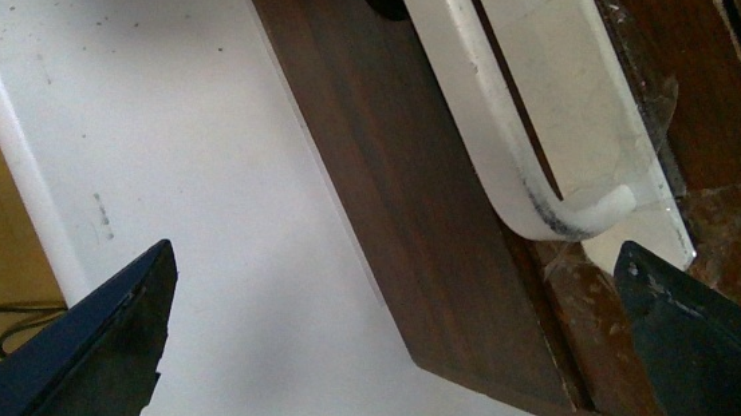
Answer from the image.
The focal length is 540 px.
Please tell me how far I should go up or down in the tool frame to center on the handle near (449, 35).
Up by 3.1 cm.
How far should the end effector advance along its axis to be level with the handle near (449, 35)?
Approximately 3.5 cm.
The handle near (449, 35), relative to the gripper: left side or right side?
Right.
